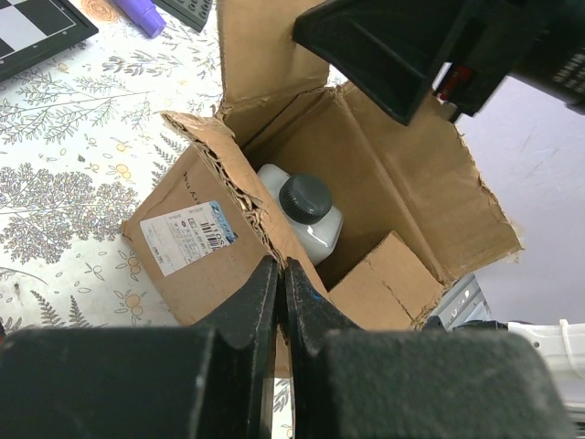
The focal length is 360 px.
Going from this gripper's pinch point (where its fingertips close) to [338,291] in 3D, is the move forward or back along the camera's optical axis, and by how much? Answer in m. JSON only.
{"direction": "forward", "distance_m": 0.050}

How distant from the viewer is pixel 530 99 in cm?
59.6

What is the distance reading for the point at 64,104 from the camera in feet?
1.128

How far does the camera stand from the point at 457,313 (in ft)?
2.192

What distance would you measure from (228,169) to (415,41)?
9.9cm

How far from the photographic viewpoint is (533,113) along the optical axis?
0.599m

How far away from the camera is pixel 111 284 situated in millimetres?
318

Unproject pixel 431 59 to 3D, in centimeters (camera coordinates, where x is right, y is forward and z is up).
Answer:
(6.4, 15.5, 7.1)

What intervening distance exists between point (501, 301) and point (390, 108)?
694 millimetres

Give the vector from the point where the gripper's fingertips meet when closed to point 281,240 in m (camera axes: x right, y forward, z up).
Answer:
(0.000, -0.003, 0.011)

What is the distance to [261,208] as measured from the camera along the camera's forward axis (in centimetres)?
14.1

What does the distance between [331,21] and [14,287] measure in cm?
29.4

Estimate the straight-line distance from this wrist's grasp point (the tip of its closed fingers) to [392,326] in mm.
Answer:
95

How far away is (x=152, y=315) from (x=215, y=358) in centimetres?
32.7

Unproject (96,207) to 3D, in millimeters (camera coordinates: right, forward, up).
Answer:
(-176, 332, 15)

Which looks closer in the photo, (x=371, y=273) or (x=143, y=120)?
(x=371, y=273)

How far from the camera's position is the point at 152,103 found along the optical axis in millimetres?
405

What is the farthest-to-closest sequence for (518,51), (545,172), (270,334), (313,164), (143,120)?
(545,172) → (143,120) → (313,164) → (518,51) → (270,334)

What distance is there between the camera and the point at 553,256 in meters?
0.629

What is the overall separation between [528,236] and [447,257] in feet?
1.667

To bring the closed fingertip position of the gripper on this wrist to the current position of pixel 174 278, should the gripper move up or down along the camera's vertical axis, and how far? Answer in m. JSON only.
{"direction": "down", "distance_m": 0.026}

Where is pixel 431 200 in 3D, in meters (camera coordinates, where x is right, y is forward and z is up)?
(0.103, 0.251, 0.016)

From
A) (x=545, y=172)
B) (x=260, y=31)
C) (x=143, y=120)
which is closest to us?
(x=260, y=31)

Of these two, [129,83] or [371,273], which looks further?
[129,83]

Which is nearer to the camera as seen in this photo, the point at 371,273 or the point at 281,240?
the point at 281,240

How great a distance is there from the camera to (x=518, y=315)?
0.694 meters
